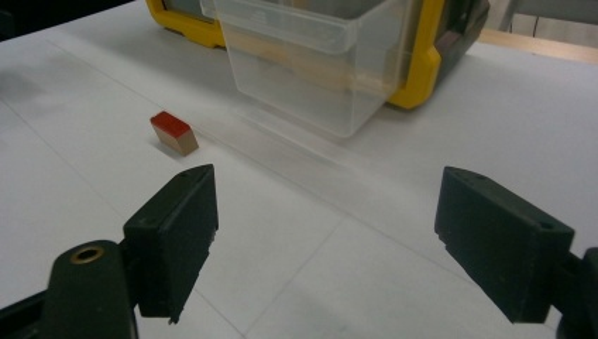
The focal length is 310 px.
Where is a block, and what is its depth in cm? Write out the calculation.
Location: (172, 130)
Edges: (152, 118), (197, 147)
Size in the image = √((197 - 152)² + (147 - 118)²) = 54 px
Physical size ≈ 4.2 cm
Distance = focal length × physical size / size in the image = 310 × 4.2 / 54 = 24.1 cm
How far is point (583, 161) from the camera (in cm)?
21.7
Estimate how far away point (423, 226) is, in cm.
18.8
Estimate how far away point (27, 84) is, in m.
0.341
